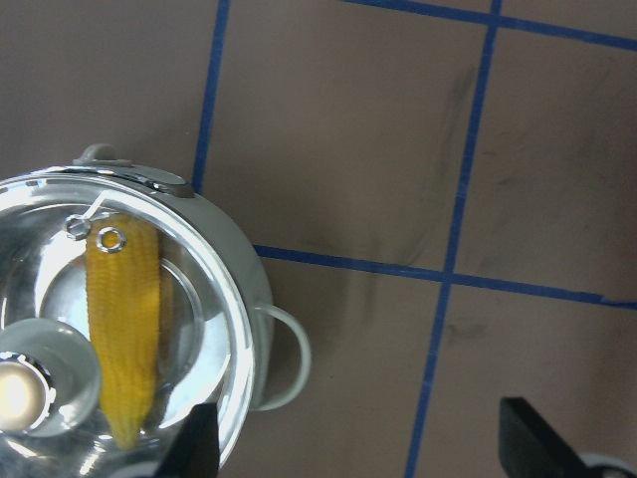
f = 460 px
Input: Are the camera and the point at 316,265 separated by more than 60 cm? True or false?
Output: false
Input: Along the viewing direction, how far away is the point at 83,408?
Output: ~25.8 cm
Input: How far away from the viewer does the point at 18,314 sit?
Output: ~37.1 cm
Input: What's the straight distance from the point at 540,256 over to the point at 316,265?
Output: ~21.4 cm
